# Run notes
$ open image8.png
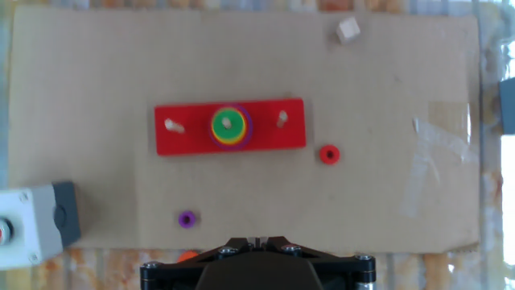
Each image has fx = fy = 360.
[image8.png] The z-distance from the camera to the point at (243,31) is 451 mm.
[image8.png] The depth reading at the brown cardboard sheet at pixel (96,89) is 445 mm.
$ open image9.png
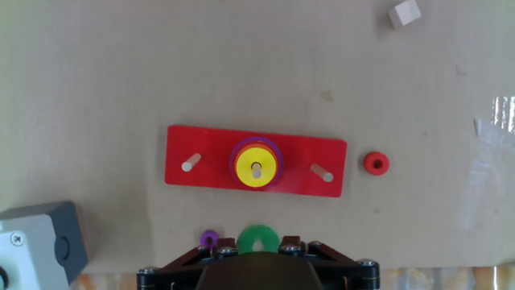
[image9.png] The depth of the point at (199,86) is 366 mm.
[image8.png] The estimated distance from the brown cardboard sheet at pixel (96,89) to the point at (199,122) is 133 mm.
